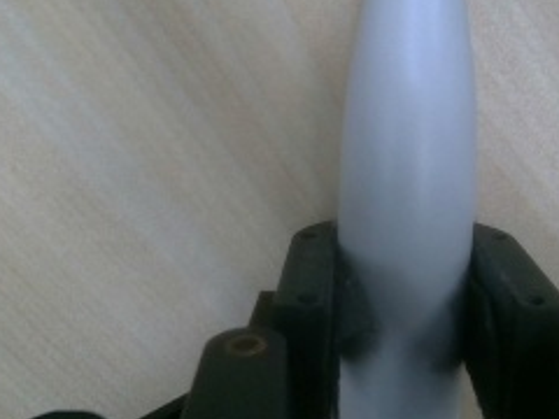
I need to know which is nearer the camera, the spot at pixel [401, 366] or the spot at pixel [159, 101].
spot at pixel [401, 366]
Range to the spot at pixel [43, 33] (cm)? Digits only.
10.8
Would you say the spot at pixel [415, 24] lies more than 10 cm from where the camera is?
No
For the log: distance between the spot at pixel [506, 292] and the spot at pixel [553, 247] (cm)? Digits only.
4.3
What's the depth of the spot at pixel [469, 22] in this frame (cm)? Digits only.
9.7
